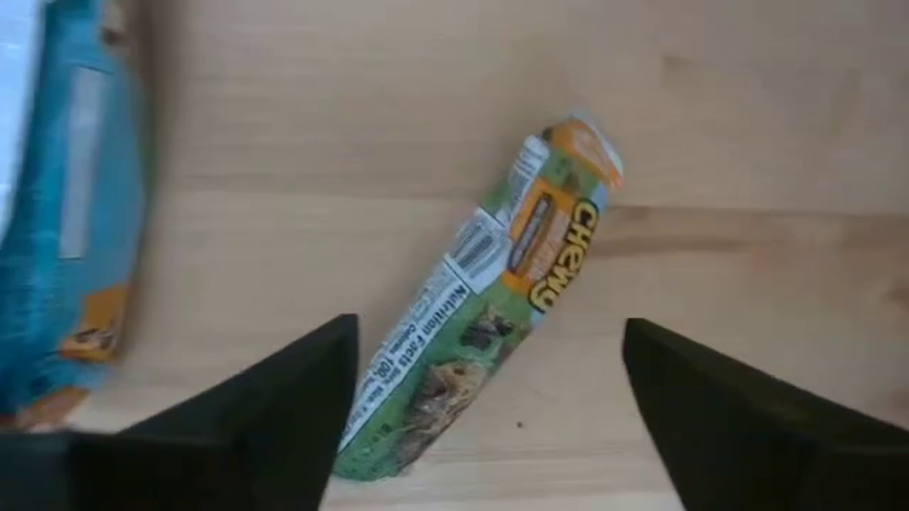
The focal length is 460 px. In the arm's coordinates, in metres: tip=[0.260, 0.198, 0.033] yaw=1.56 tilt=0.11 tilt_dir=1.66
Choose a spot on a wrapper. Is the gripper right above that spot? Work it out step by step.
Wrapper: at (506, 270)
Going straight down, the gripper lands at: (480, 284)
Offset right in the picture ~ 0.008 m
Offset up in the picture ~ 0.004 m
Picture right, in the arm's axes = (cos(yaw), sin(yaw)) = (cos(1.56), sin(1.56)) = (0.011, 1.000)
Picture up, in the arm's axes = (-sin(yaw), cos(yaw)) = (-1.000, 0.011)
Move = offset right * picture right + offset up * picture up = 0.008 * (0.011, 1.000) + 0.004 * (-1.000, 0.011) = (-0.004, 0.008) m
Target = tip + move = (0.260, 0.198) + (-0.004, 0.008) = (0.256, 0.206) m
Distance to move = sqrt((-0.004)**2 + 0.008**2) = 0.009 m
Lined up (within 0.02 m)? 0.009 < 0.02, so yes
